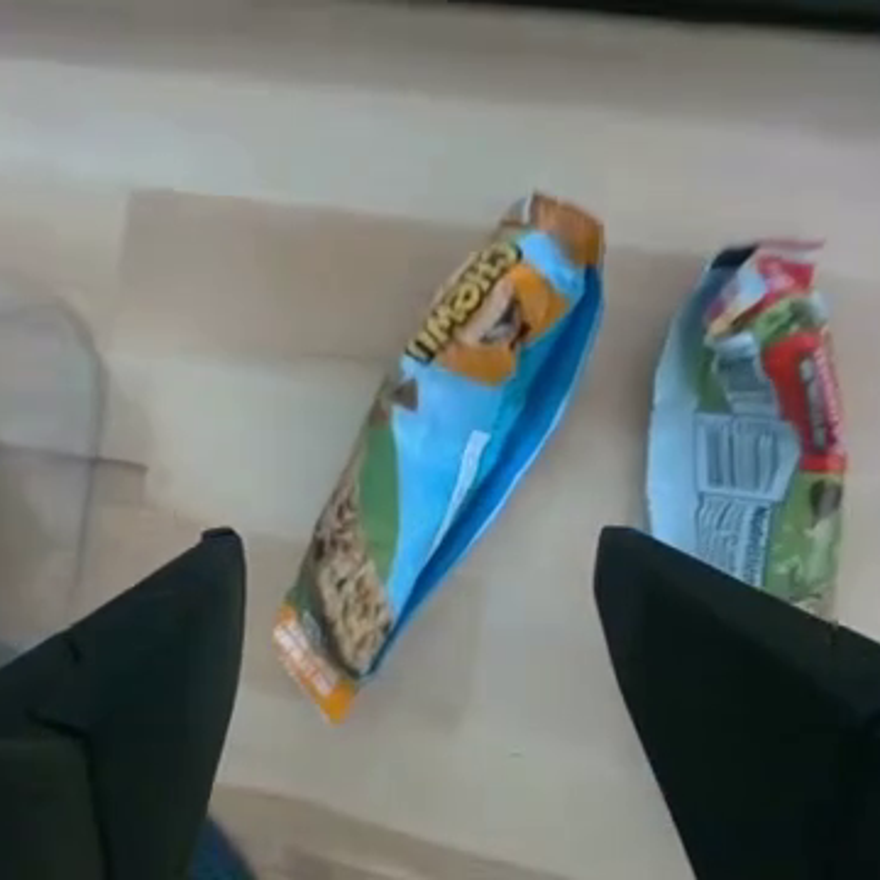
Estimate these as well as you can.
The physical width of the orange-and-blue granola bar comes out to 4.0 cm.
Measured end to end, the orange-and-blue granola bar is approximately 12.9 cm.
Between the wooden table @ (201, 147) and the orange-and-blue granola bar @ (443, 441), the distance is 10.1 cm.
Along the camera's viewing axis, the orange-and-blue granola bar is 18.4 cm out.
